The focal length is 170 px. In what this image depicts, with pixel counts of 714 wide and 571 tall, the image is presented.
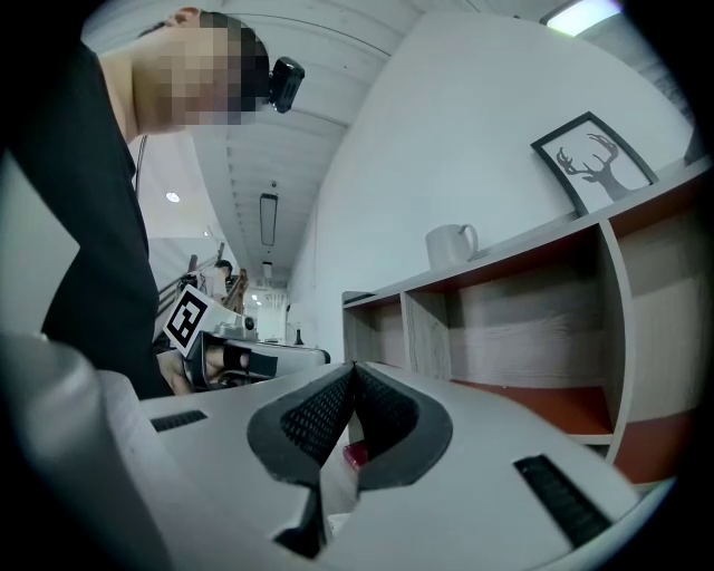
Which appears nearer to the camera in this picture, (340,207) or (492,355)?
(492,355)

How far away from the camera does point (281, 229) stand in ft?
9.07

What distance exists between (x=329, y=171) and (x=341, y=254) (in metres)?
1.25

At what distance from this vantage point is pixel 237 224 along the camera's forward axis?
2.42 meters

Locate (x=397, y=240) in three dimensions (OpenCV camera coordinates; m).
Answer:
(0.133, -0.142, 0.547)

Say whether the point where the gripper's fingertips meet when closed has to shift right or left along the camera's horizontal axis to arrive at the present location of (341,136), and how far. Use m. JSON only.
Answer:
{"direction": "left", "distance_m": 0.150}

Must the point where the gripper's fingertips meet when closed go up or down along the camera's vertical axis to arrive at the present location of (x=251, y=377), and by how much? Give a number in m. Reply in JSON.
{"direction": "down", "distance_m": 0.042}

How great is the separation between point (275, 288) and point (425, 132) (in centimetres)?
396.7

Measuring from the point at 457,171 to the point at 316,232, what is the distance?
1658 millimetres

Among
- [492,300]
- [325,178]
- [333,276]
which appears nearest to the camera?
[492,300]

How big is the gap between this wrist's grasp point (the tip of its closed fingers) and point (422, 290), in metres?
0.25

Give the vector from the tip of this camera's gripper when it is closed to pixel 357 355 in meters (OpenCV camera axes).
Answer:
(0.006, 0.201, 0.457)

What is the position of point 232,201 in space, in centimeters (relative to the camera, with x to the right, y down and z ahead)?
(-177.3, -115.4, 193.1)

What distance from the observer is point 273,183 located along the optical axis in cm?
183.7

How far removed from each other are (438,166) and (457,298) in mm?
364

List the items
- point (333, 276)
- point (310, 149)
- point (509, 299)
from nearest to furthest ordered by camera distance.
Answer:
1. point (509, 299)
2. point (333, 276)
3. point (310, 149)

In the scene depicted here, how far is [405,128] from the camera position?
0.52m

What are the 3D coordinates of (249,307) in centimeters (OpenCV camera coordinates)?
(-260.0, 59.1, 362.1)

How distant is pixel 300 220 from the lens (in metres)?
2.60

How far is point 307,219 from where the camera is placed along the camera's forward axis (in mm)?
2586

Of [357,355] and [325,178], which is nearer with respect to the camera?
[357,355]

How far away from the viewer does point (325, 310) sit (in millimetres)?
1227

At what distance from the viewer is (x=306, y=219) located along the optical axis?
2584 mm

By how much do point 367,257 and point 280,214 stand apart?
2.31 meters

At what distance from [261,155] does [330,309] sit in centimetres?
181.7

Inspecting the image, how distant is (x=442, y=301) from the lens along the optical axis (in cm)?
36.8

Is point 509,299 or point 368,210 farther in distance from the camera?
point 368,210
